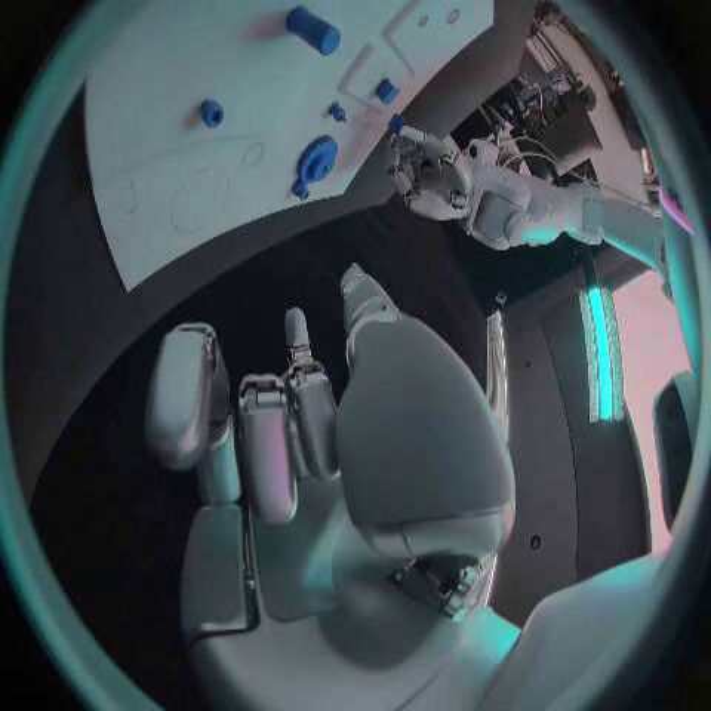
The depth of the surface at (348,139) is 8.8in.
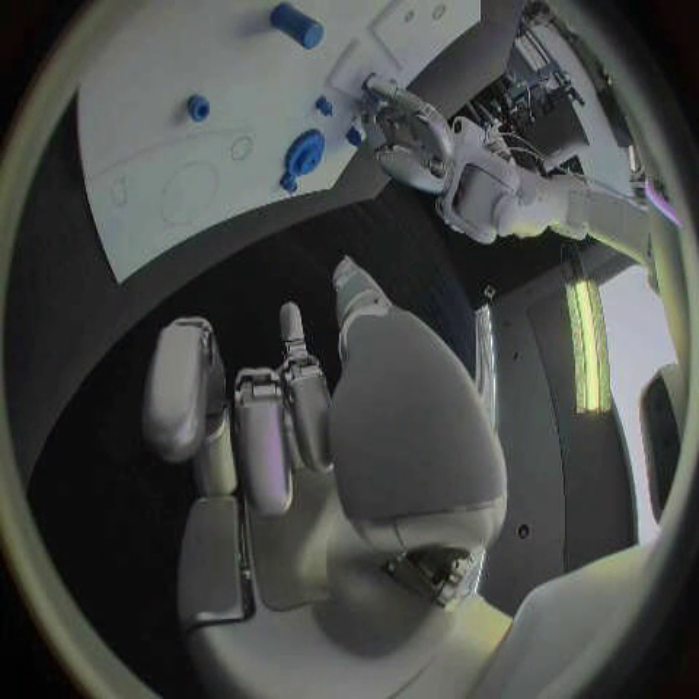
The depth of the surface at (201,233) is 7.6in.
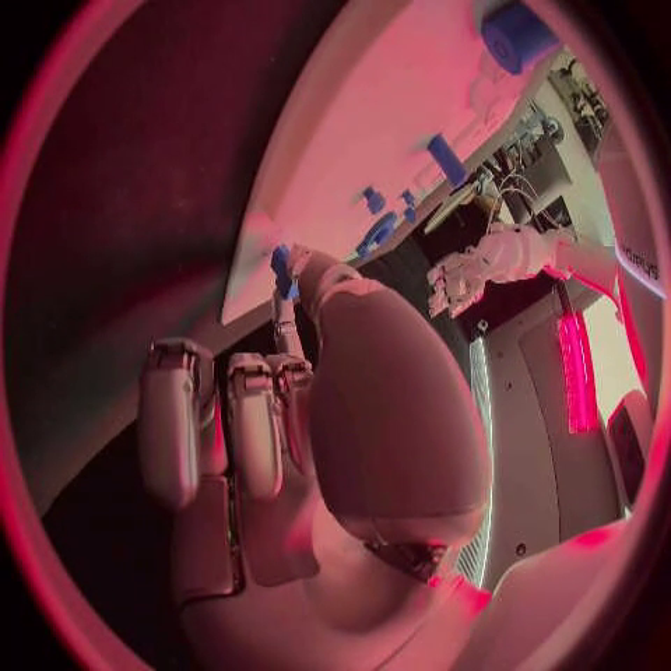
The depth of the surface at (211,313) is 5.7in.
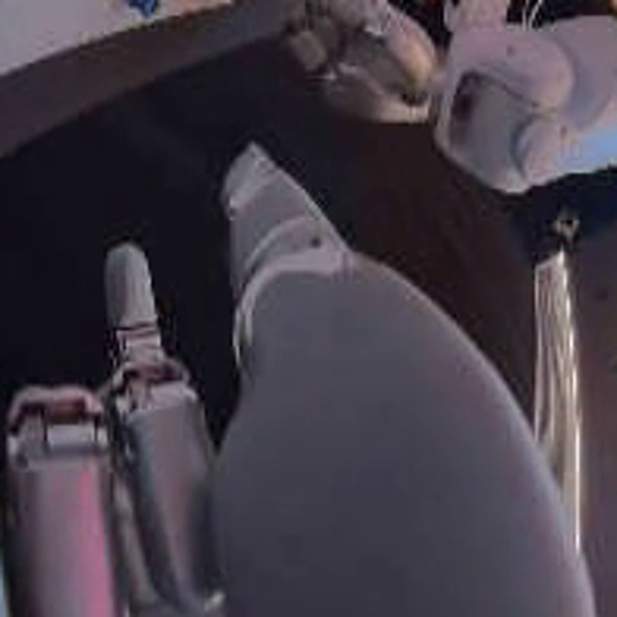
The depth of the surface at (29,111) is 10.1in.
